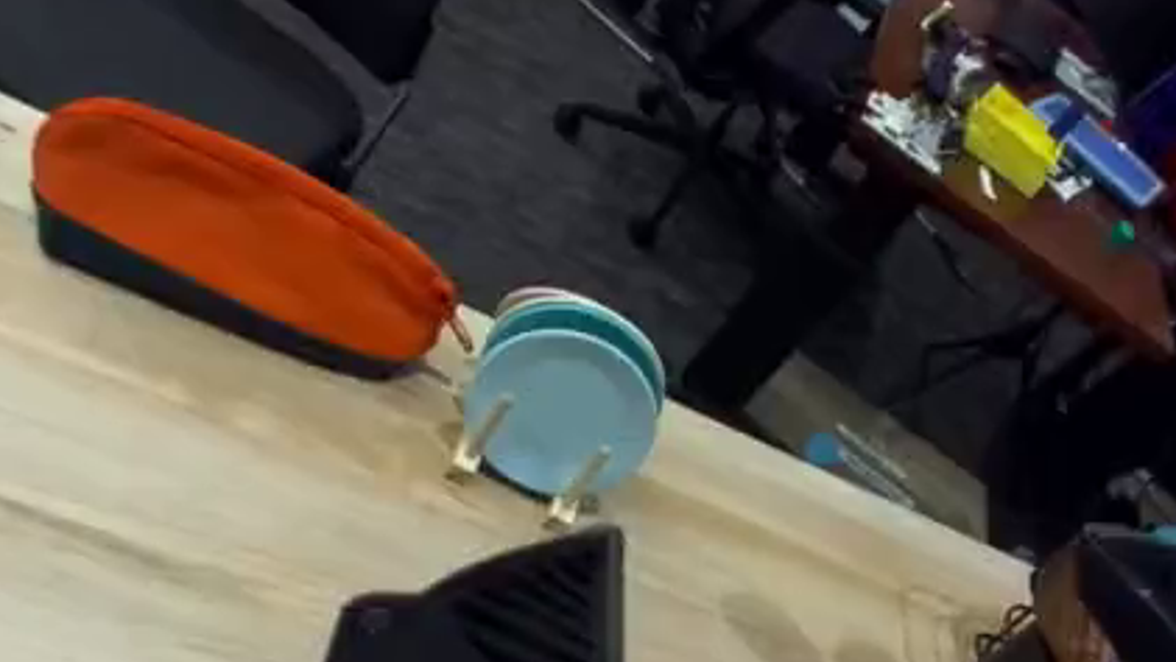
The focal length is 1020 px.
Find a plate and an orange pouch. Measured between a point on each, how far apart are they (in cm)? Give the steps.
Plate: pixel (582, 395), depth ≈ 59.8 cm
Orange pouch: pixel (180, 213), depth ≈ 56.6 cm
Gap in the image plane ≈ 24.3 cm
Depth gap = 59.8 - 56.6 = 3.2 cm
Straight-line distance = √(gap in the image plane² + depth gap²) = √(24.3² + 3.2²) = 24.5 cm
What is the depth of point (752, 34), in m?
2.218
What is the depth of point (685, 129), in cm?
274.5
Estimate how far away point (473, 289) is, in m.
2.075
